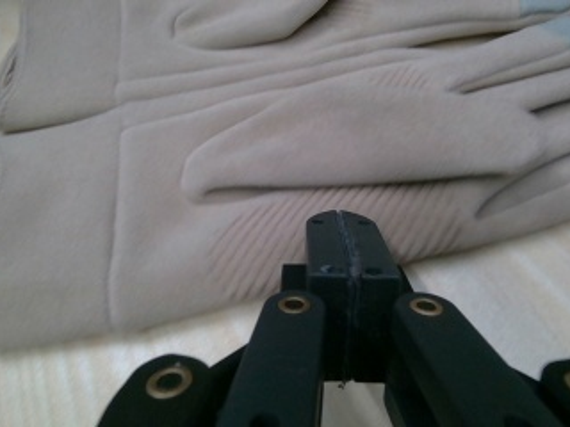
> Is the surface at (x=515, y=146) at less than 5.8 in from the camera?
Yes.
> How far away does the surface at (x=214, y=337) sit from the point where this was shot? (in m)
0.101 m.
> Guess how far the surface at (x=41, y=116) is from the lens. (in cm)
16.8 cm.
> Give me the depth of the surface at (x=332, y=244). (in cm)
8.1 cm.
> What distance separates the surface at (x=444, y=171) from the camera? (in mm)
99 mm.
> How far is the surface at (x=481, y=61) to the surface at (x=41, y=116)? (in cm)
17.5 cm.
